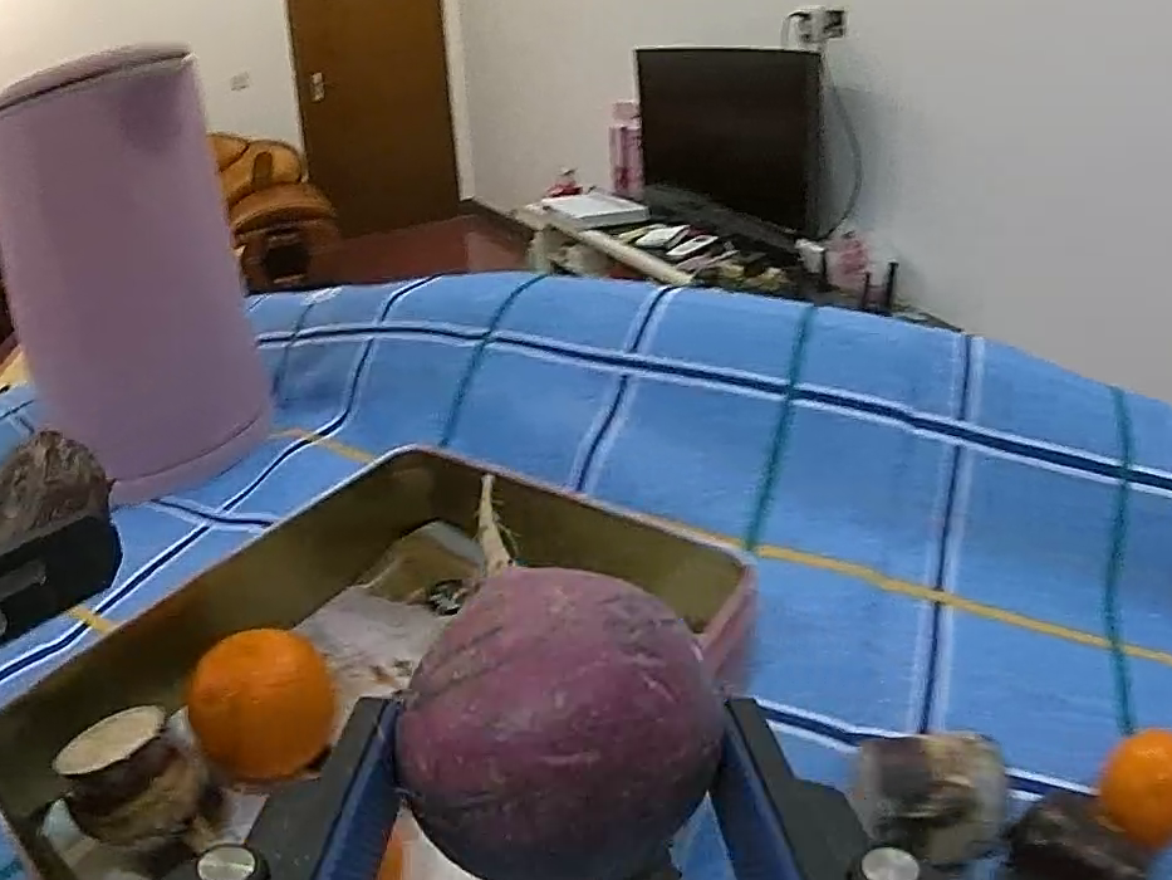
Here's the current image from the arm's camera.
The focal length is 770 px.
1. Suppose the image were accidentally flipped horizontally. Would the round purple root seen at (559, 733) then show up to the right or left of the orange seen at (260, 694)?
left
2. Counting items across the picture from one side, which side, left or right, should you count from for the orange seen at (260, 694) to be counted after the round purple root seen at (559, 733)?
right
